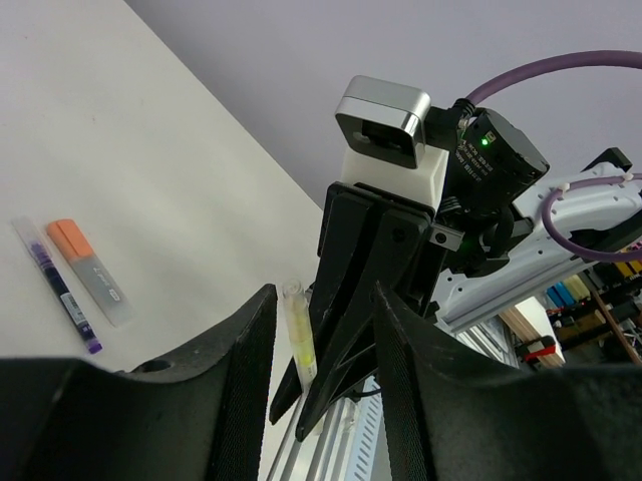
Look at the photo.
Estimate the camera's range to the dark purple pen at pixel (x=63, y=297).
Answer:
339 mm
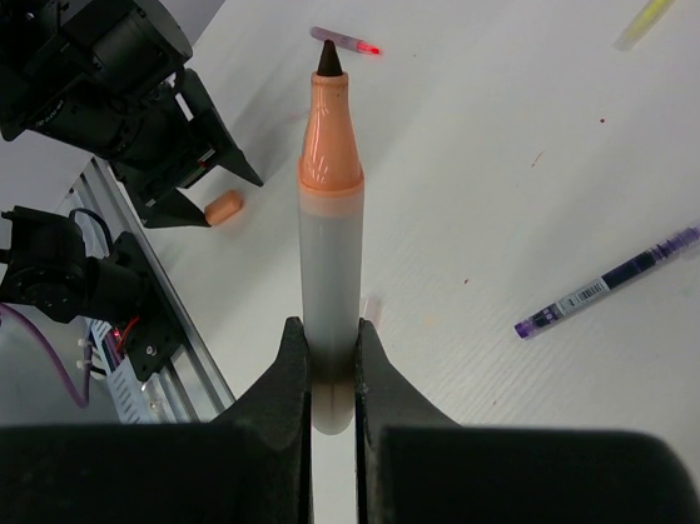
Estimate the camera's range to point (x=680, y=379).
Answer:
256 mm
